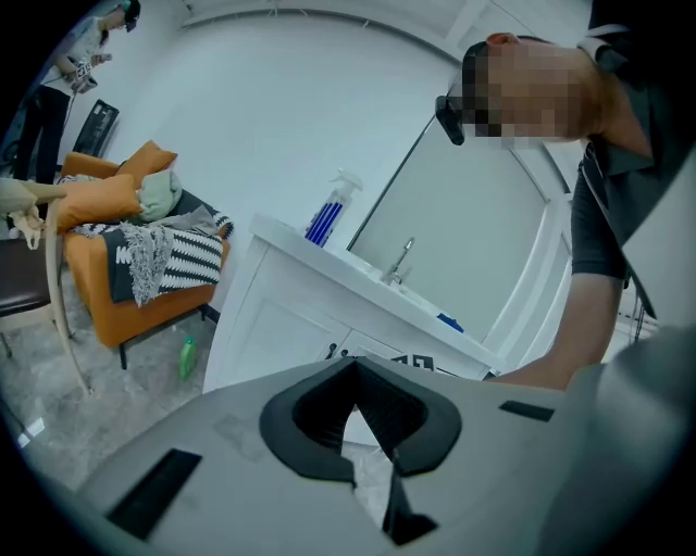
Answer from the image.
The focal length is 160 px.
Query: Locate a blue spray bottle with one point.
Result: <325, 217>
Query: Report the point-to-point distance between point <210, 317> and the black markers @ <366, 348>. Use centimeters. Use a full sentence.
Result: This photo doesn't show any black markers.
